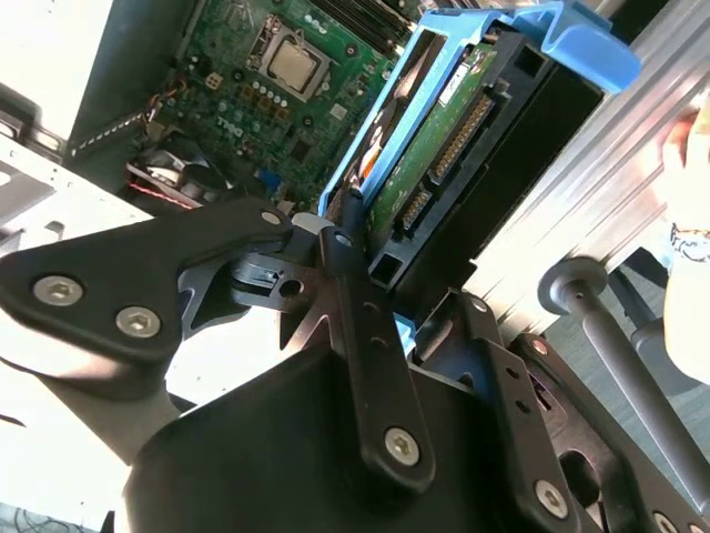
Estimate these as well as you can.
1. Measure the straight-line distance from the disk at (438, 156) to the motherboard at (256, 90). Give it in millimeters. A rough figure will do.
About 333mm
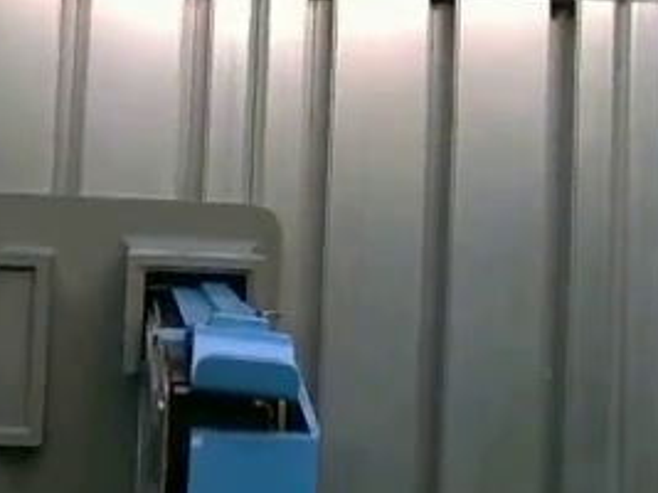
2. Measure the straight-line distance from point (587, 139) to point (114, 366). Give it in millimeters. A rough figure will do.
About 169mm
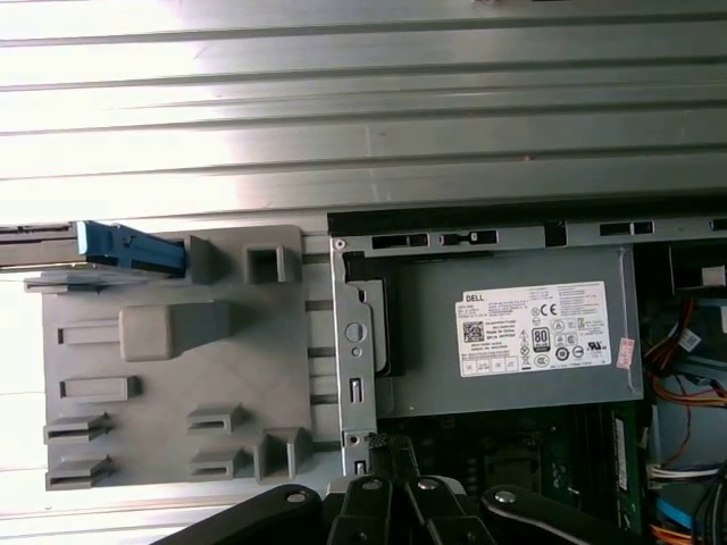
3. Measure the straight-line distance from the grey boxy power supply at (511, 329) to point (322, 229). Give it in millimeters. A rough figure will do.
About 203mm
